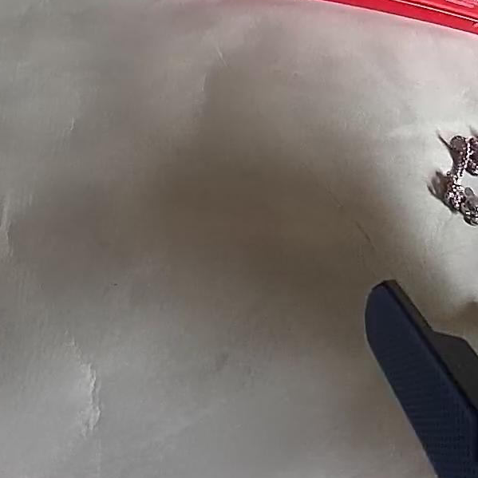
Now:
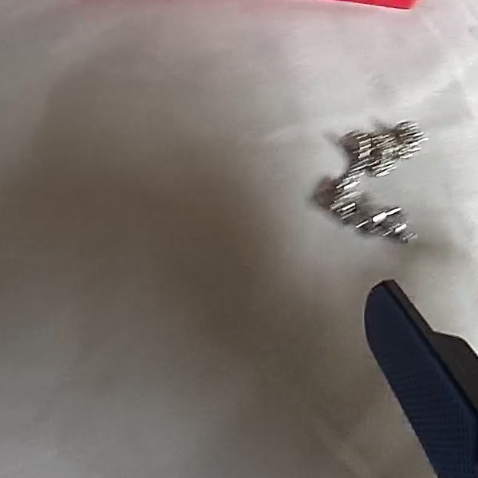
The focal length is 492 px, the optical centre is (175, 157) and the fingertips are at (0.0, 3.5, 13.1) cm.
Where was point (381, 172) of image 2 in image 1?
out of view
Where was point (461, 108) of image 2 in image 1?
out of view
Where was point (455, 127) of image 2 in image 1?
out of view
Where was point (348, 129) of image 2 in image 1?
[452, 134]
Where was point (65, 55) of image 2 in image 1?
[218, 44]
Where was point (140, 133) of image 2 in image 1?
[290, 119]
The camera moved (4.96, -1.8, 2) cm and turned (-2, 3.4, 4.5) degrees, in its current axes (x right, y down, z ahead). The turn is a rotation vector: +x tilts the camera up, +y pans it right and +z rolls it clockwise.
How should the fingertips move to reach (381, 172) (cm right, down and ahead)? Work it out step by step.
Match in image 1: out of view, so can't triangulate
Depth ≈ 20.4 cm
Right of the camera ≈ 9.1 cm
Down from the camera ≈ 0.6 cm
Offset = (right, down, depth) - fingertips = (9.1, 0.6, 20.4) - (0.0, 3.5, 13.1) = (9.1, -2.9, 7.3) cm
Between the fingers? no
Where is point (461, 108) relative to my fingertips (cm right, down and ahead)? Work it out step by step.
Match in image 1: out of view, so can't triangulate
Depth ≈ 24.0 cm
Right of the camera ≈ 16.0 cm
Down from the camera ≈ -2.8 cm
Offset = (right, down, depth) - fingertips = (16.0, -2.8, 24.0) - (0.0, 3.5, 13.1) = (16.0, -6.3, 10.9) cm
Between the fingers? no
